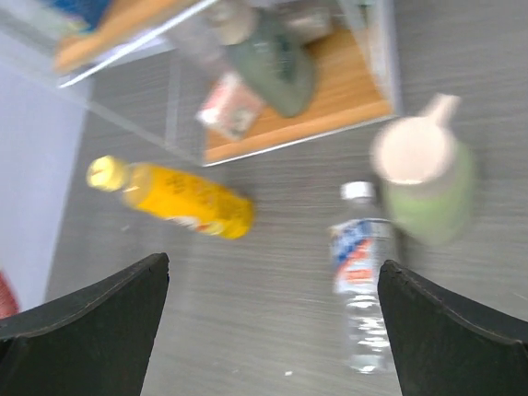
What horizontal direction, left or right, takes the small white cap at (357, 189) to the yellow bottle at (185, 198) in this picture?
Left
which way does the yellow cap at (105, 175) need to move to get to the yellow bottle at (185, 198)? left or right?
Right
